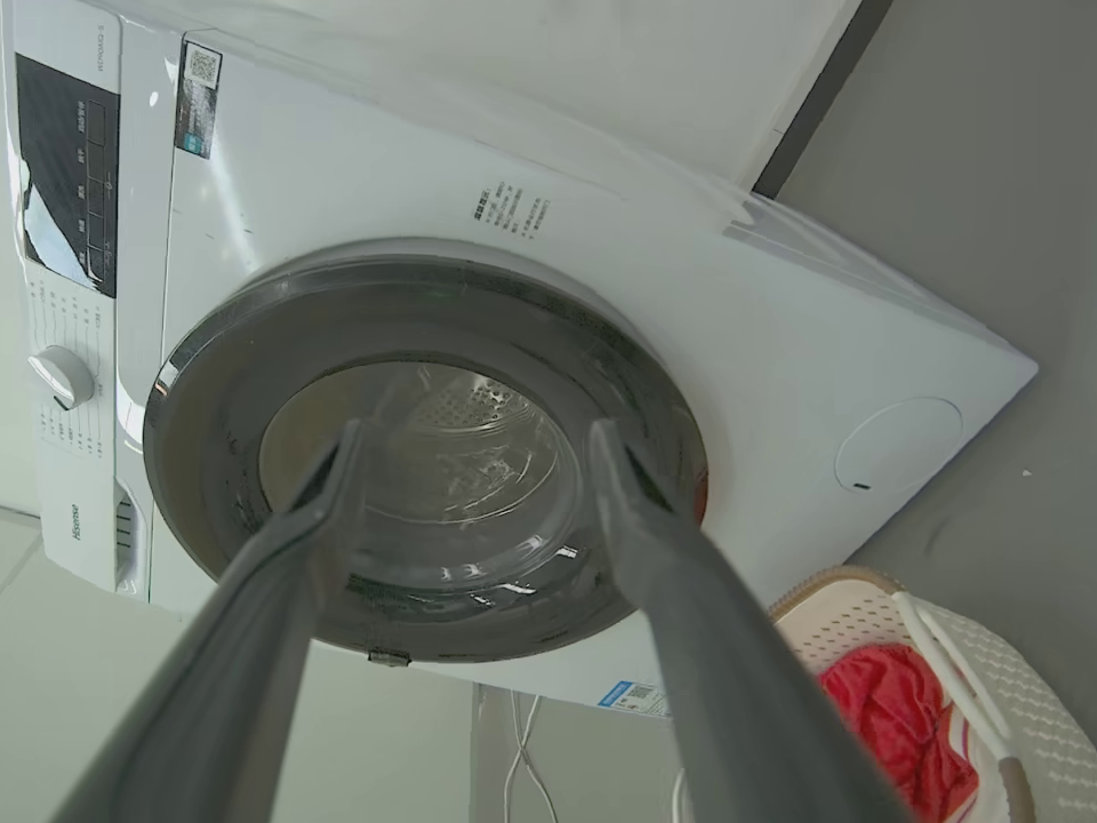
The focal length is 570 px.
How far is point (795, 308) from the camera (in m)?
0.433
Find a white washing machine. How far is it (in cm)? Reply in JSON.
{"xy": [334, 241], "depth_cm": 41.0}
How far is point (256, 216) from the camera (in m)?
0.402
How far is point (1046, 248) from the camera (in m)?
0.514
